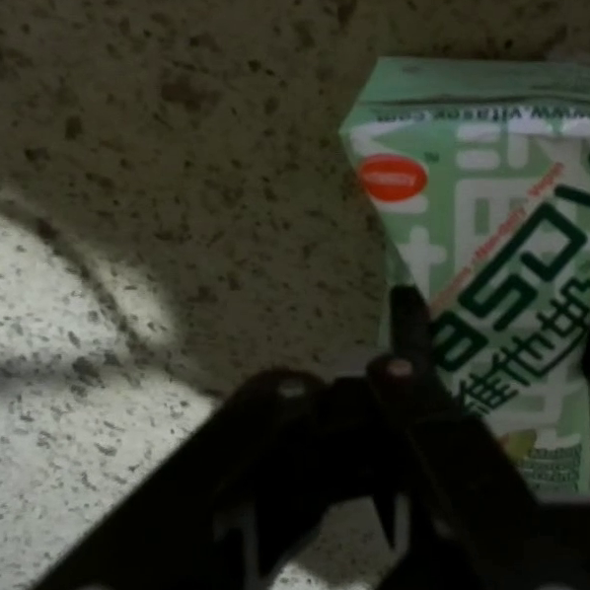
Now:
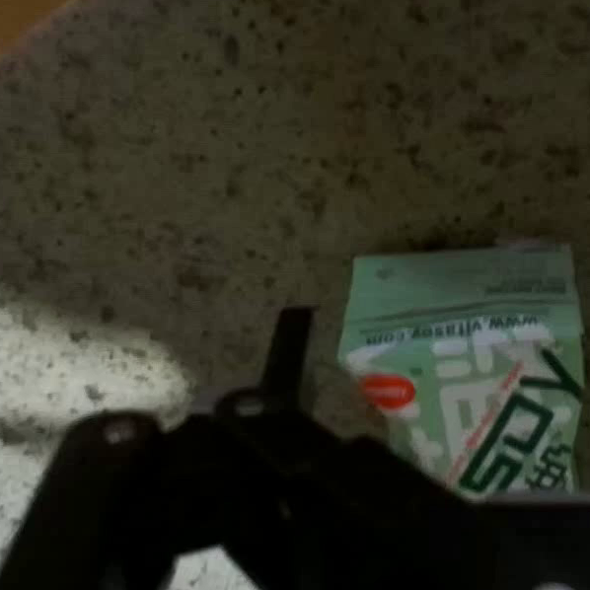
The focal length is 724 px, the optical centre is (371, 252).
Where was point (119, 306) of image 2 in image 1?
[89, 119]
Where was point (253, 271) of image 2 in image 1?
[254, 90]
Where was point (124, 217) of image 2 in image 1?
[108, 2]
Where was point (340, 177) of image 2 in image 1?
out of view
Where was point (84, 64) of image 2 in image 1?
out of view
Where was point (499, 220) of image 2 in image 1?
[558, 50]
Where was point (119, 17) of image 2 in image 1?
out of view
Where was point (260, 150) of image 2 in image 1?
out of view
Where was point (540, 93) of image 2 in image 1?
out of view
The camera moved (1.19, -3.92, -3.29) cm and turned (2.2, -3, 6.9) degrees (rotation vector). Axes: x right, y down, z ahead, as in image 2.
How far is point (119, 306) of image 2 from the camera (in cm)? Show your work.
Same point in image 1: (89, 119)
Lens distortion: small
Corrected for the turn = (89, 119) rotated by (-2.2, 3, -6.9) degrees = (121, 181)
Parallax in y = 181 - 306 = -125 px
Pixels from centre = 181 - 252 = -71 px
Depth = (focal length * move down - pixels from centre * move ahead) / parallax = (724 * (-3.92) - (-71) * (-3.29)) / (-125) = (-2838.08 - 233.59) / (-125) = -3071.67 / (-125) = 24.6 cm
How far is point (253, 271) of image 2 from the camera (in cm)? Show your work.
Same point in image 1: (254, 90)
Lens distortion: small
Corrected for the turn = (254, 90) rotated by (-2.2, 3, -6.9) degrees = (277, 133)
Parallax in y = 133 - 271 = -138 px
Pixels from centre = 133 - 252 = -119 px
Depth = (focal length * move down - pixels from centre * move ahead) / parallax = (724 * (-3.92) - (-119) * (-3.29)) / (-138) = (-2838.08 - 391.51) / (-138) = -3229.59 / (-138) = 23.4 cm
